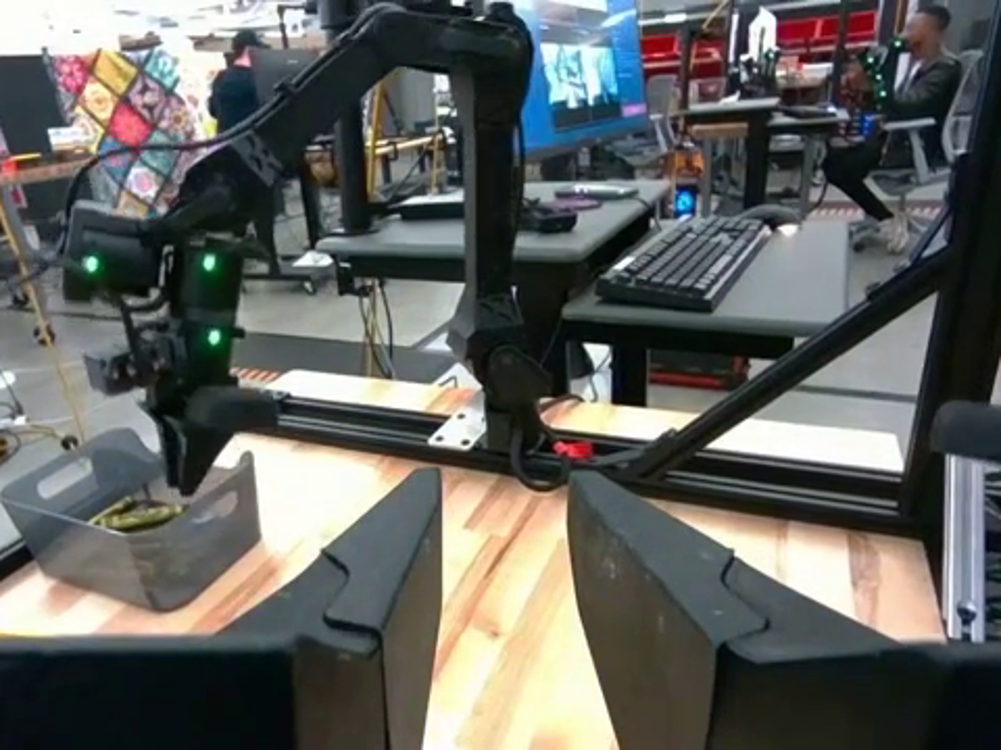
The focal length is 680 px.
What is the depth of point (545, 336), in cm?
99.3
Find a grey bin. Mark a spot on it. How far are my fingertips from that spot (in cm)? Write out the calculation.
Where the fingertips would meet: pixel (508, 498), depth ≈ 11.0 cm
Grey bin: pixel (151, 565), depth ≈ 52.1 cm
Ahead = object depth - fingertip depth = 52.1 - 11.0 = 41.1 cm
Right of the fingertips ≈ -23.8 cm
Down from the fingertips ≈ 12.4 cm
Straight-line distance = √(ahead² + right² + down²) = √(41.1² + (-23.8)² + 12.4²) = 49.1 cm
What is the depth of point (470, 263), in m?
0.62
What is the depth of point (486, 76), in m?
0.54
